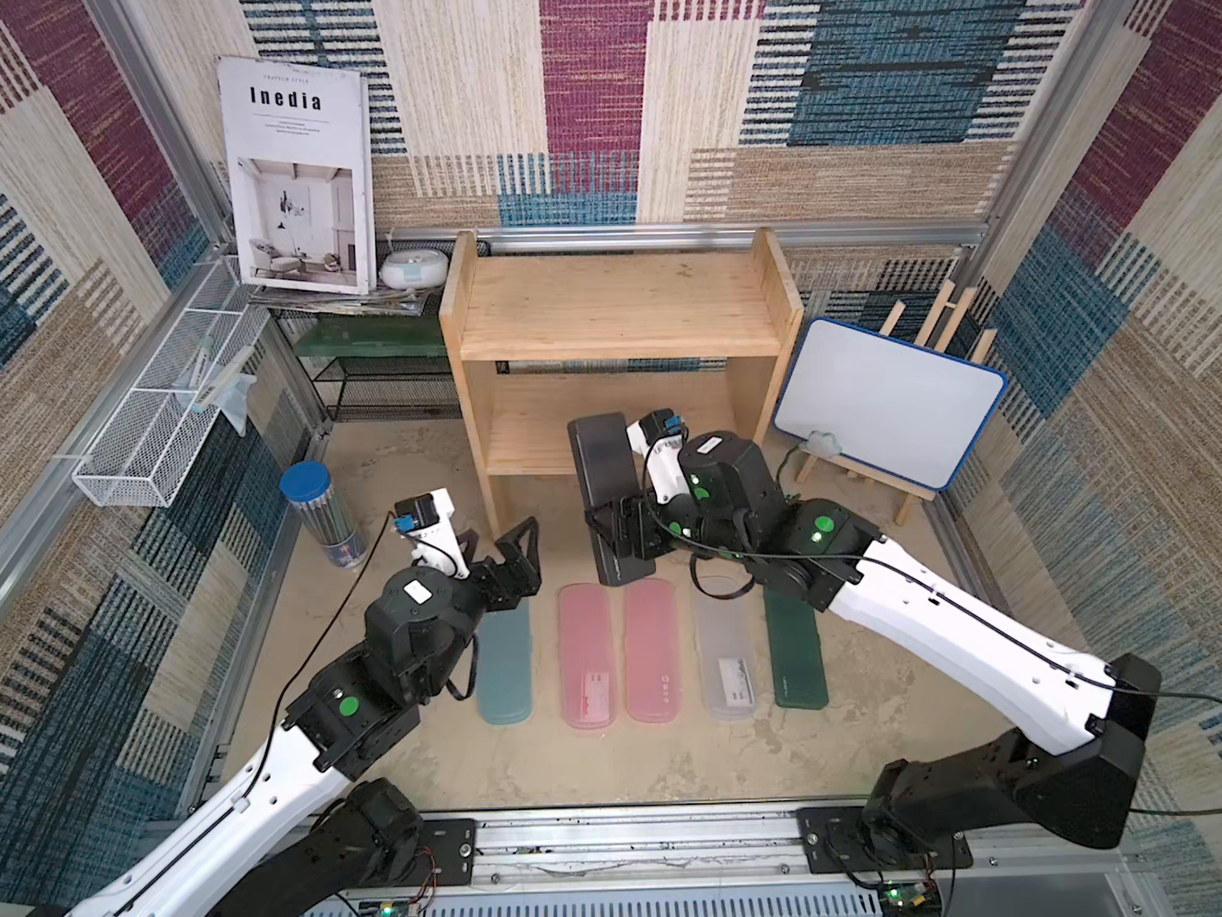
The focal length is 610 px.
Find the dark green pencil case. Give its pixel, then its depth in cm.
(799, 679), 86.2 cm
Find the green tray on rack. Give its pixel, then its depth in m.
(329, 336), 1.010 m
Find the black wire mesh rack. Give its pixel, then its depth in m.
(350, 388), 1.200 m
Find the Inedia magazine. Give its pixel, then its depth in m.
(302, 133), 0.772 m
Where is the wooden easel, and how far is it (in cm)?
(953, 331), 90.0 cm
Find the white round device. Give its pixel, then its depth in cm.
(411, 269), 87.6 cm
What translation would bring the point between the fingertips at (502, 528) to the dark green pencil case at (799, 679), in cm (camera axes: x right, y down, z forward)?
40.0, 23.1, 16.4
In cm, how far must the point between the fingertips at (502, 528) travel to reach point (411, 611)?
21.9
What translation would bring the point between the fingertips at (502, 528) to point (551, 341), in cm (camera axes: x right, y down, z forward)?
5.5, -21.8, 1.1
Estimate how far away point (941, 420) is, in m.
0.924
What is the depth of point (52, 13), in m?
0.659
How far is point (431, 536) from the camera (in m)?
0.591
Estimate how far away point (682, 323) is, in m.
0.729
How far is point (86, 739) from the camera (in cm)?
68.9
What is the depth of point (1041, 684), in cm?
42.1
